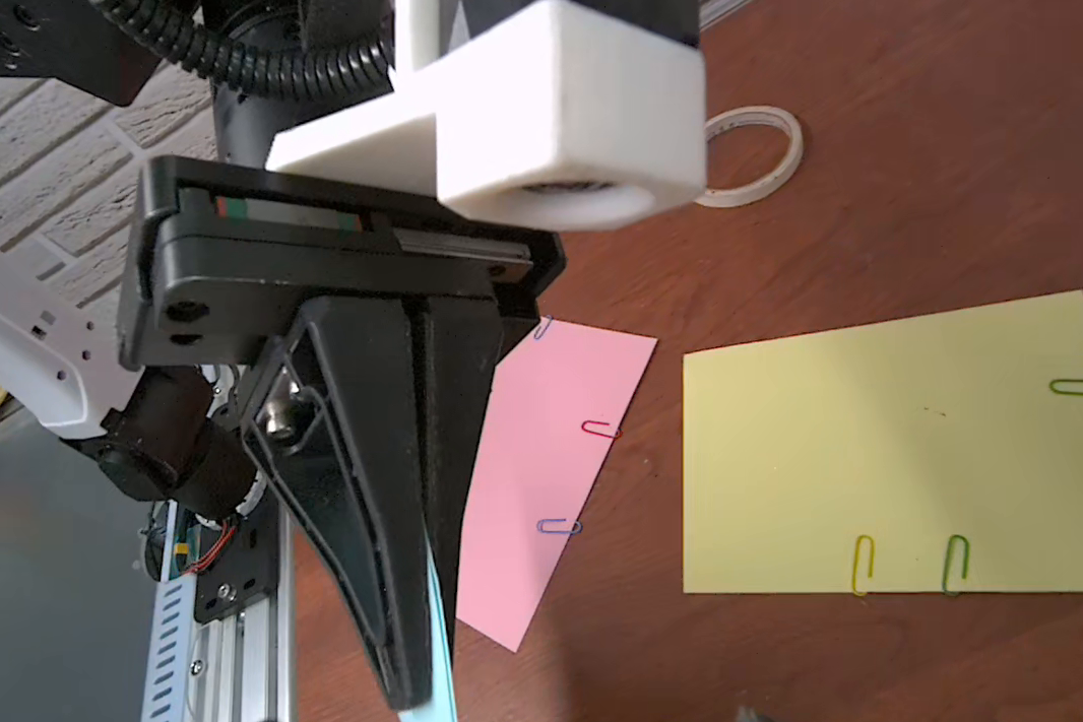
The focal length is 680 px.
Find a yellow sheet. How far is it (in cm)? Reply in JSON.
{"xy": [906, 453], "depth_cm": 35.8}
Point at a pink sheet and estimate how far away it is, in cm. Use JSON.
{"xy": [567, 377], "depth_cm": 48.4}
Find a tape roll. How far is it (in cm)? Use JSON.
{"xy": [757, 115], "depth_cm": 53.1}
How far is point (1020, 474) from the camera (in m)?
0.330
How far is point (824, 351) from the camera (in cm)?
40.9
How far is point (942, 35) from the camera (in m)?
0.499
